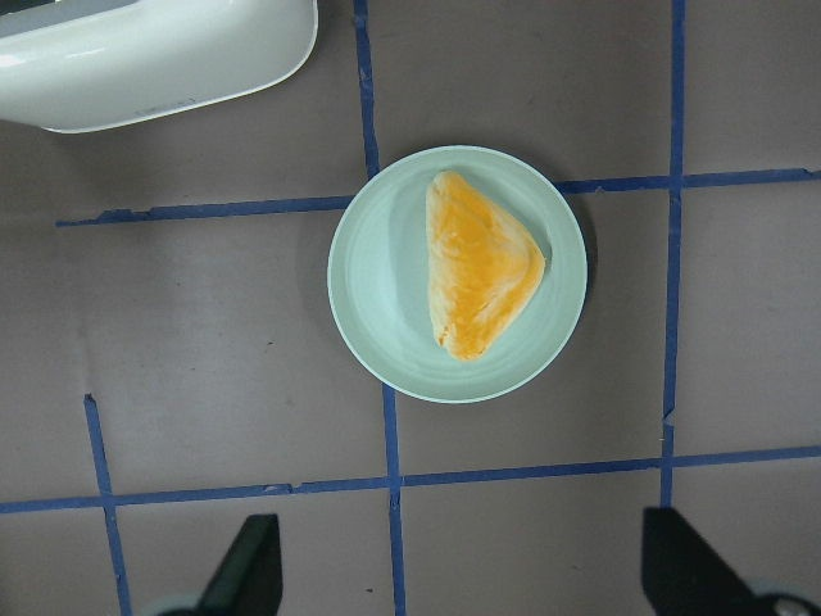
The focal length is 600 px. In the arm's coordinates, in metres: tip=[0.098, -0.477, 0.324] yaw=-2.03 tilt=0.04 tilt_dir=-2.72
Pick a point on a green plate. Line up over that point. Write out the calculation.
Green plate: pixel (373, 309)
Going straight down, the gripper lands at: (418, 330)
Error right in the image: about -0.034 m
Error up in the image: about 0.018 m
Image right, in the arm's axes = (cos(yaw), sin(yaw)) = (cos(-2.03), sin(-2.03)) = (-0.443, -0.896)
Image up, in the arm's axes = (-sin(yaw), cos(yaw)) = (0.896, -0.443)
Move = error right * image right + error up * image up = -0.034 * (-0.443, -0.896) + 0.018 * (0.896, -0.443) = (0.031, 0.022) m
Target = tip + move = (0.098, -0.477) + (0.031, 0.022) = (0.129, -0.455) m
Distance to move = sqrt(0.031^2 + 0.022^2) = 0.038 m
Lined up before moving (within 0.02 m)? 0.038 >= 0.02, so no
